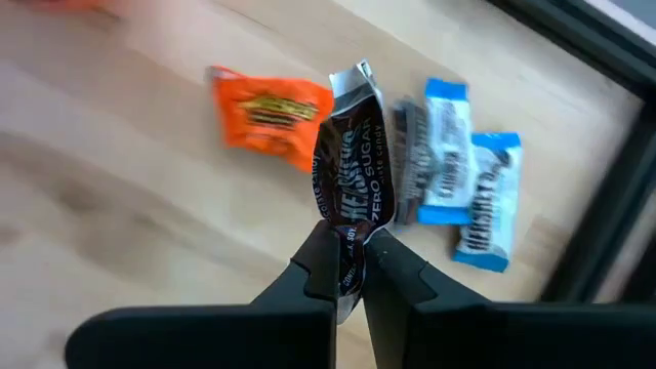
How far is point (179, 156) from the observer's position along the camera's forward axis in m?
0.208

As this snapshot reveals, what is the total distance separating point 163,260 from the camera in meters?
0.211

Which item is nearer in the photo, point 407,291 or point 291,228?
point 407,291

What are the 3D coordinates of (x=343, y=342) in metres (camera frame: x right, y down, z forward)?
(0.012, 0.108, 0.223)

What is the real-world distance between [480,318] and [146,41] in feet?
0.764

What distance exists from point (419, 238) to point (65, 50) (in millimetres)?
251

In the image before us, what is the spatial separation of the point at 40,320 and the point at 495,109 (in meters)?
0.323

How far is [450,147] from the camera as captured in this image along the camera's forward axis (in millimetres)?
203

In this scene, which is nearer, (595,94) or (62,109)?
(62,109)

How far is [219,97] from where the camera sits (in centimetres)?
19.3

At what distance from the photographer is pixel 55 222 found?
8.04 inches

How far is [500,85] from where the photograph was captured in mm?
221

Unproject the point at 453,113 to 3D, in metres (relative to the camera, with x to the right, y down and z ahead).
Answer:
(0.080, -0.043, 0.207)

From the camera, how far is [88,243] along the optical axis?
0.207 meters

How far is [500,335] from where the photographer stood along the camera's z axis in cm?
3.6

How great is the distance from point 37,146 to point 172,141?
81 mm

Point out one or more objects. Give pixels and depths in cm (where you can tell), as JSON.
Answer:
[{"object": "dark brown candy", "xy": [354, 169]}, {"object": "orange wrapped candy", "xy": [269, 108], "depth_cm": 19.6}]

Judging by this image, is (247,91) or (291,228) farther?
(291,228)
